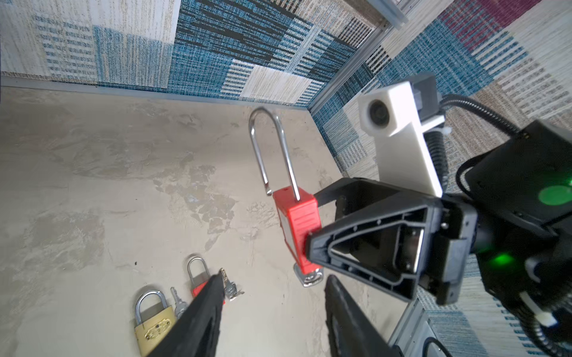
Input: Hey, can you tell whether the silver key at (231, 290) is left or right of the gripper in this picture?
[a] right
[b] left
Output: [b] left
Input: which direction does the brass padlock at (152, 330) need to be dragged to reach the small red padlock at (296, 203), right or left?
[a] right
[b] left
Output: [a] right
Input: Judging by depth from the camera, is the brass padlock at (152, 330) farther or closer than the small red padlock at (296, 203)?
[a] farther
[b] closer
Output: [a] farther
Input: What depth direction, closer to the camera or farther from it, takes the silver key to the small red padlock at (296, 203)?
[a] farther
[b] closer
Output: [b] closer
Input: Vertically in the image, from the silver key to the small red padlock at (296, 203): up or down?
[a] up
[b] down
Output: [a] up
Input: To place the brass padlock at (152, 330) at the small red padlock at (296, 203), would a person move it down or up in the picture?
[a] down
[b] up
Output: [b] up
